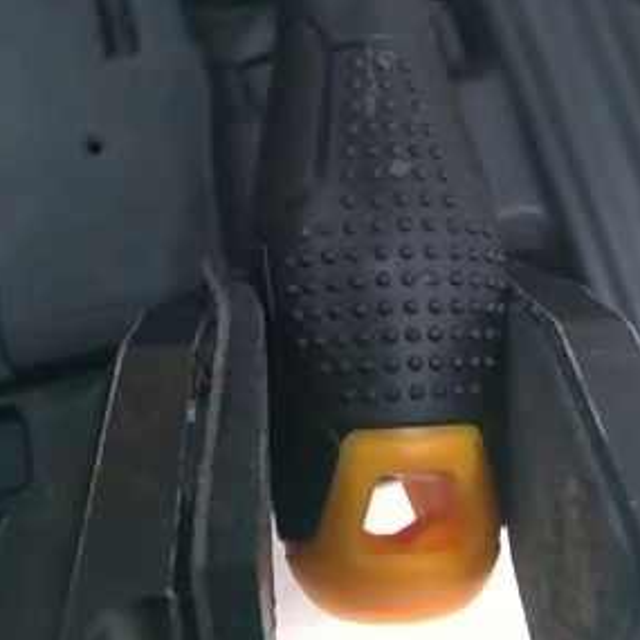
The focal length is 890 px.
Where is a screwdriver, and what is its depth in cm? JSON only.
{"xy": [385, 268], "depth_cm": 7.8}
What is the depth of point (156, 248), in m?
0.156
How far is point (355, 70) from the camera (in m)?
0.085
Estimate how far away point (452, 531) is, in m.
0.075
